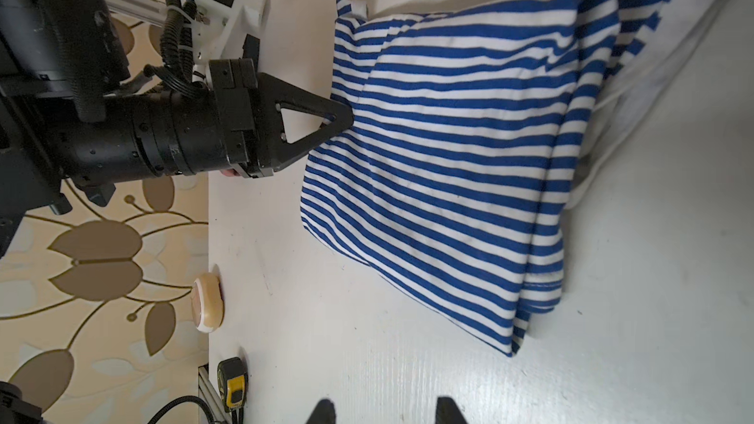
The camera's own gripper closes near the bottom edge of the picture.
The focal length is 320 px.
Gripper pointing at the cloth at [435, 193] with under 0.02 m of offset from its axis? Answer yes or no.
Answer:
No
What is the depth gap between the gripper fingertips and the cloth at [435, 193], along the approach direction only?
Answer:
That'd be 130 mm.
